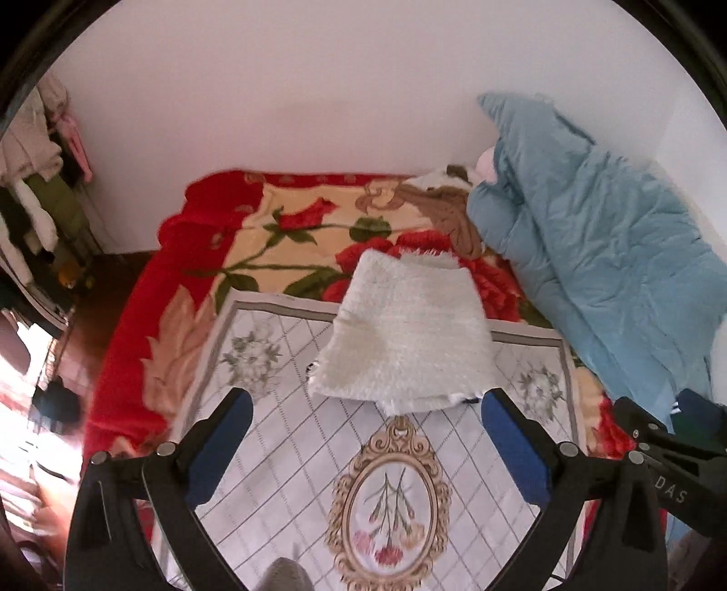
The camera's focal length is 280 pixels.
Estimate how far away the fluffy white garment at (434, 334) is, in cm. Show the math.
Physical size ≈ 25.5 cm
Edge pixels: (331, 331), (492, 337)
Size in the image = sqrt((492 - 331)^2 + (337 - 331)^2) = 161 px
Depth = focal length * physical size / size in the image = 280 * 25.5 / 161 = 44.3 cm
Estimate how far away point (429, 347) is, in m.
0.405
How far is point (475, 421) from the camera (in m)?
0.447
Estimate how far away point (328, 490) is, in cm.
38.1
